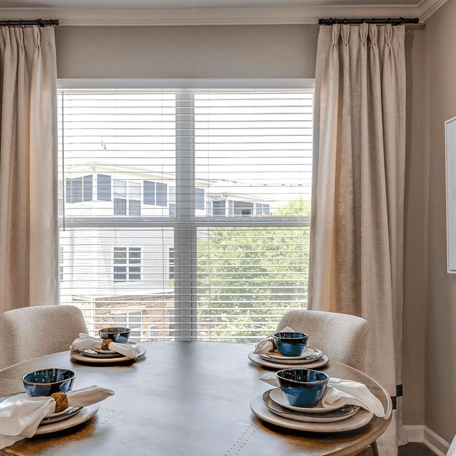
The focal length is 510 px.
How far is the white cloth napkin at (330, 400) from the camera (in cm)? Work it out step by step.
Opposite edges: (272, 398), (384, 406)
Physical span ~ 27.6 cm
Span in pixels = sqrt((384 - 272)**2 + (406 - 398)**2) = 112 px
Depth = focal length * physical span / span in pixels = 510 * 27.6 / 112 = 125.7 cm
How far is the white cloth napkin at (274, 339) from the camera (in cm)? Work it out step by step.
Opposite edges: (256, 345), (302, 350)
Physical span ~ 17.2 cm
Span in pixels = sqrt((302 - 256)**2 + (350 - 345)**2) = 46 px
Depth = focal length * physical span / span in pixels = 510 * 17.2 / 46 = 190.7 cm
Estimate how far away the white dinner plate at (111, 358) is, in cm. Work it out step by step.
Opposite edges: (69, 356), (143, 359)
Physical span ~ 26.5 cm
Span in pixels = sqrt((143 - 69)**2 + (359 - 356)**2) = 74 px
Depth = focal length * physical span / span in pixels = 510 * 26.5 / 74 = 182.6 cm
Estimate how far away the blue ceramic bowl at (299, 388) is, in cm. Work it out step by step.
Opposite edges: (277, 379), (328, 379)
Physical span ~ 12.1 cm
Span in pixels = 328 - 277 = 51 px
Depth = focal length * physical span / span in pixels = 510 * 12.1 / 51 = 121.0 cm
